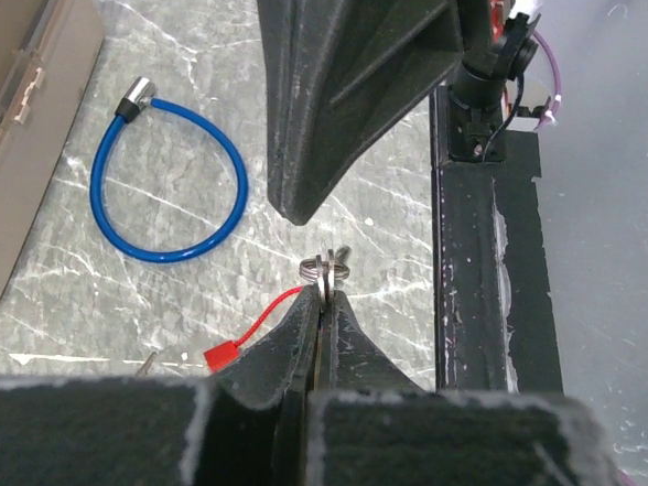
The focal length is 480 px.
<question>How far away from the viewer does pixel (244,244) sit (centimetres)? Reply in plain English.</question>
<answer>I'd say 53.9 cm.</answer>
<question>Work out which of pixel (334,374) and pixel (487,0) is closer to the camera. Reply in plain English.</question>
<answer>That would be pixel (334,374).</answer>
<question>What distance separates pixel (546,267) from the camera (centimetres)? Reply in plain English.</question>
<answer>Around 51.6 cm.</answer>
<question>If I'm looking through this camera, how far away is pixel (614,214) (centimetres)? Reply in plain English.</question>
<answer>Maybe 54.2 cm.</answer>
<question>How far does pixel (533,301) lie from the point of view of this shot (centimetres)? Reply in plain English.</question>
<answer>Estimated at 50.0 cm.</answer>
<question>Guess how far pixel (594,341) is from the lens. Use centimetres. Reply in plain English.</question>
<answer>It's roughly 48.2 cm from the lens.</answer>
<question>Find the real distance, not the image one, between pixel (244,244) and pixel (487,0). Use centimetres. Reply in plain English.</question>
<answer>I'd say 42.8 cm.</answer>
